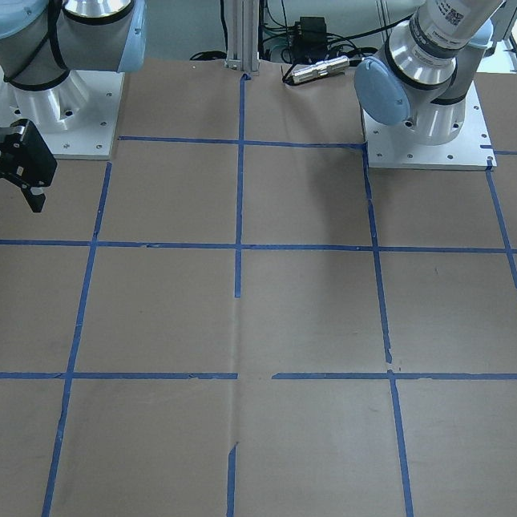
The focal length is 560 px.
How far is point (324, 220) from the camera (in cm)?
100.7
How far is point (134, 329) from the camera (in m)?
0.887
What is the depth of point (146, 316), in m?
0.899
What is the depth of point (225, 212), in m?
1.002
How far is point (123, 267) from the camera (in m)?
0.940
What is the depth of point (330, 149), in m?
1.090
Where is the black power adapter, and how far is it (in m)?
(310, 31), 2.268 m
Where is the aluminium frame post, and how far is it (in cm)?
(242, 54), 115.8 cm
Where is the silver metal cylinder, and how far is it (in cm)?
(319, 69), 117.8 cm
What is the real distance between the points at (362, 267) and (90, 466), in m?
0.530
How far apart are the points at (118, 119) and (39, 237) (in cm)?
30.0
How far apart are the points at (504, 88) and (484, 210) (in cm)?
35.4
